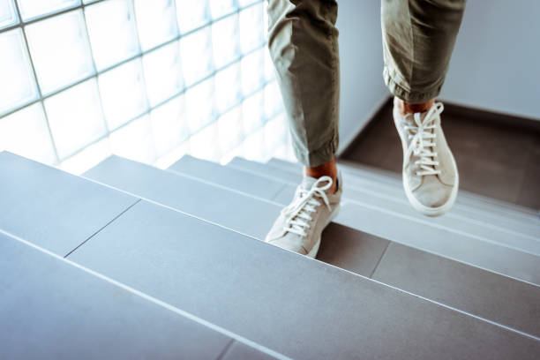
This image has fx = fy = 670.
Find the difference in distance from the camera, the spot at pixel (x=87, y=109) versus the shoelace @ (x=423, y=140). Measure in meters. About 0.22 metres
Guess how far the pant cuff @ (x=408, y=93) is from the lens. Measure in meters. About 1.38 metres
Is it the spot at pixel (x=321, y=252) or the spot at pixel (x=106, y=298) that's farther from the camera? The spot at pixel (x=321, y=252)
Figure out the depth difference between the white sneaker @ (x=427, y=161) and the closer spot at pixel (x=313, y=21)
Measure in meters. About 0.28 metres
Not the pixel distance, the real one: how far is the glass block @ (x=60, y=50) from the shoelace @ (x=423, y=140)? Measure in meters. About 0.84 metres
